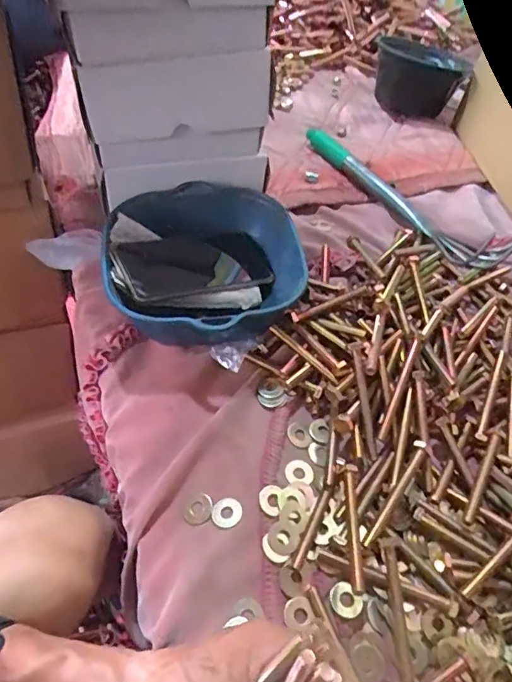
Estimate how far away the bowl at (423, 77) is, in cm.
86.4
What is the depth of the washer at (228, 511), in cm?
41.9
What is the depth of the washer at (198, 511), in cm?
41.4
